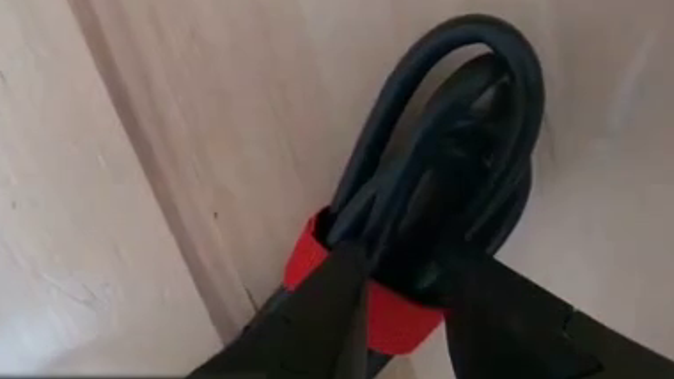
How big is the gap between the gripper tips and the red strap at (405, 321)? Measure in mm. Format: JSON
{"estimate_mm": 16}
